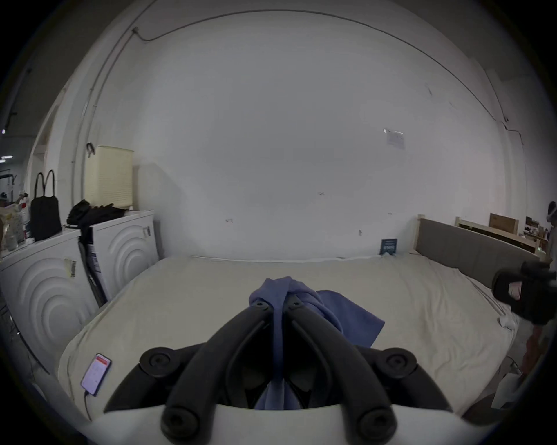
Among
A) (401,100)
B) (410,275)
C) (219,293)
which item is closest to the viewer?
(219,293)

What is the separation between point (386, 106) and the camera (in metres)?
0.96

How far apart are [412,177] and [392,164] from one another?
26.1 cm

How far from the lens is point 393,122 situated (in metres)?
0.99

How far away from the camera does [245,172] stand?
3.537ft

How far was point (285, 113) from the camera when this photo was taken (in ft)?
3.29

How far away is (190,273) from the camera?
0.82 meters

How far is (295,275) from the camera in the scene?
87.6cm

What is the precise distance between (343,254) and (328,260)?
196 millimetres

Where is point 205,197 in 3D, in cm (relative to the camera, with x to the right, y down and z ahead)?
(-53.2, -18.6, 110.6)

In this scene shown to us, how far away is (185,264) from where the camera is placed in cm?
92.2

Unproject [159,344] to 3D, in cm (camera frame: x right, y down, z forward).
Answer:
(-37.3, 38.1, 32.9)

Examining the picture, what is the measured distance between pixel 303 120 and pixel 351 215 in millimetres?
774

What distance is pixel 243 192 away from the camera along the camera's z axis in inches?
43.42

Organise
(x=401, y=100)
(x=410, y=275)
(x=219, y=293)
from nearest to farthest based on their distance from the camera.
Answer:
(x=219, y=293) < (x=410, y=275) < (x=401, y=100)

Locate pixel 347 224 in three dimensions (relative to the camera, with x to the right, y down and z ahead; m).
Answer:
(0.500, 0.007, 1.141)

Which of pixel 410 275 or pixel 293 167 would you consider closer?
pixel 410 275

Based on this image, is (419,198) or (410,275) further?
(419,198)

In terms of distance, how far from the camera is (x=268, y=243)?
1.16 m

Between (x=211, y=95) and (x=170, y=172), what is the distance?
689 millimetres

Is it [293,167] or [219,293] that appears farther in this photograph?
[293,167]

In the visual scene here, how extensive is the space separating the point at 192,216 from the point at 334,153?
113.2 cm

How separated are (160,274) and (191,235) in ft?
1.46
